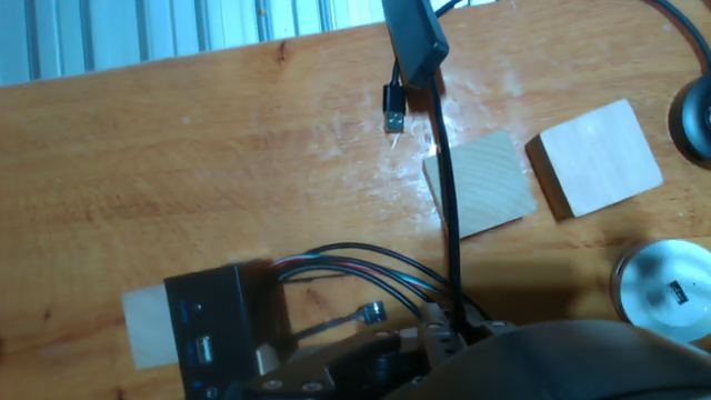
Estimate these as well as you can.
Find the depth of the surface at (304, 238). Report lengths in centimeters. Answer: Somewhere near 34.2cm.
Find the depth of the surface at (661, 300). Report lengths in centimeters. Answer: Somewhere near 29.0cm.
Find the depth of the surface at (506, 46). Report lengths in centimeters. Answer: Somewhere near 32.7cm.
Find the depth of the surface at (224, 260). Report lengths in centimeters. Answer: Somewhere near 35.0cm.
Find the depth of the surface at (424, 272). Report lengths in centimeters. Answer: Somewhere near 32.6cm.
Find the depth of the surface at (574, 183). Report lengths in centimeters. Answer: Somewhere near 27.1cm.
